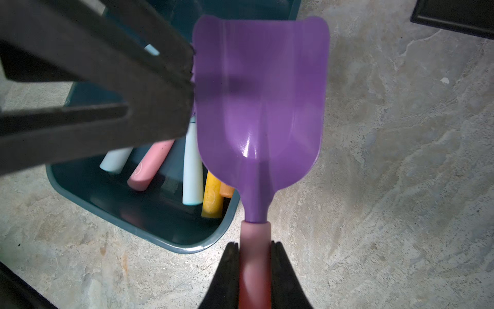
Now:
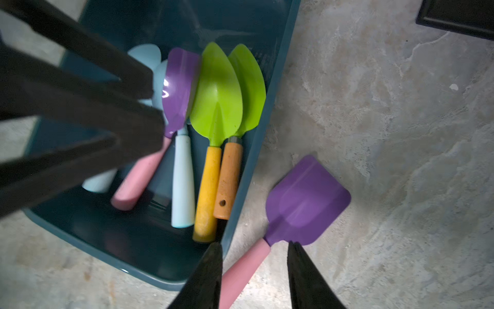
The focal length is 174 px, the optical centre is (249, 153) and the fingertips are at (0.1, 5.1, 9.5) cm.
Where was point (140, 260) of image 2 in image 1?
[155, 230]
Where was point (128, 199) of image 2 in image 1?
[142, 180]
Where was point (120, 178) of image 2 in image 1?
[134, 161]
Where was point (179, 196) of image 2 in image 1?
[190, 176]
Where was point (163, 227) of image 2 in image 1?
[174, 206]
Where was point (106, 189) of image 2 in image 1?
[120, 171]
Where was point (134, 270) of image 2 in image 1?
[150, 236]
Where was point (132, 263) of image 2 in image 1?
[148, 231]
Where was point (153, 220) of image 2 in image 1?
[166, 200]
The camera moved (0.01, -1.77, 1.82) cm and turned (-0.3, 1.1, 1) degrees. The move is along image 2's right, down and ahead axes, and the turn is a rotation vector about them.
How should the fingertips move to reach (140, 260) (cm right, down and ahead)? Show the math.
Same point in image 1: (155, 230)
Lens distortion: small
With the camera's turn undone = (155, 230) rotated by (0.3, -1.1, -1) degrees = (152, 231)
Shift in y = 231 - 260 = -29 px
Pixels from centre = 231 - 153 = 78 px
Depth = (focal length · move down - pixels from centre · move ahead) / shift = (174 · (-1.77) - 78 · 1.82) / (-29) = (-307.98 - 141.96) / (-29) = -449.94 / (-29) = 15.5 cm
Right of the camera ≈ -9.9 cm
Down from the camera ≈ 8.9 cm
Offset = (right, down, depth) - fingertips = (-9.9, 8.9, 15.5) - (0.1, 5.1, 9.5) = (-10.0, 3.8, 6.0) cm
Would the fingertips close on that exact spot? no
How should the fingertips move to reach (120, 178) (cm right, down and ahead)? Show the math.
Same point in image 1: (134, 161)
Lens distortion: small, but non-square pixels can throw off triangulation
Depth ≈ 23.6 cm
Right of the camera ≈ -17.7 cm
Down from the camera ≈ 3.1 cm
Offset = (right, down, depth) - fingertips = (-17.7, 3.1, 23.6) - (0.1, 5.1, 9.5) = (-17.8, -2.0, 14.1) cm
Would the fingertips close on that exact spot? no
